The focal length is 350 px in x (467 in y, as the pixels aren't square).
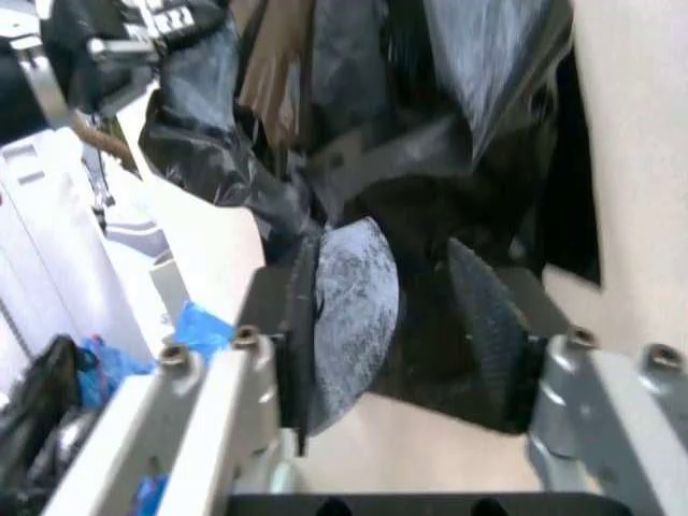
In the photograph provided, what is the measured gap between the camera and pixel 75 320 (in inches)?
40.16

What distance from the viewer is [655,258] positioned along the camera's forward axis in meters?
0.34

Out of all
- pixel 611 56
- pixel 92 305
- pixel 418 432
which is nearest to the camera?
pixel 611 56

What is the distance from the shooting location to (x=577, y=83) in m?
0.31

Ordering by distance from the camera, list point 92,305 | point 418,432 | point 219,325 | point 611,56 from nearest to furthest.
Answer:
point 611,56, point 418,432, point 219,325, point 92,305

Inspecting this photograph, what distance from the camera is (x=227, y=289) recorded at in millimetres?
678

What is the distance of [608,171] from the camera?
33.2 cm

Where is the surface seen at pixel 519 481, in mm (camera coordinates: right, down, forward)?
(253, 233, 489)

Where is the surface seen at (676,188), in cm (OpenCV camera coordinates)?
(30.4, -4.9, 31.3)

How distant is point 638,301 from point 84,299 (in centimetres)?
128.4

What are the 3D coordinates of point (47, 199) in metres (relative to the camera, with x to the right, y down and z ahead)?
(-0.869, -0.137, 1.020)

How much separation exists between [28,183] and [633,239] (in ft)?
4.47

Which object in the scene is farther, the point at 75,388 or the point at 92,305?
the point at 92,305

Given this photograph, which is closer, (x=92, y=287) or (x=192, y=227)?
(x=192, y=227)

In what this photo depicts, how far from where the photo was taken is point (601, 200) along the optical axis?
343 millimetres

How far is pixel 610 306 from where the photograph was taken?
0.37 metres

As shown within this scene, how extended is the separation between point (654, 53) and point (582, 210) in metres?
0.11

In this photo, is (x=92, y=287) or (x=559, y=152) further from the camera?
(x=92, y=287)

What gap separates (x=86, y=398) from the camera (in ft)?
2.54

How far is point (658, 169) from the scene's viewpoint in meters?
0.32

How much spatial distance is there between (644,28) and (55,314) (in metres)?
1.31

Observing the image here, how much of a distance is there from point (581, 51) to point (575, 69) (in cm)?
1.7
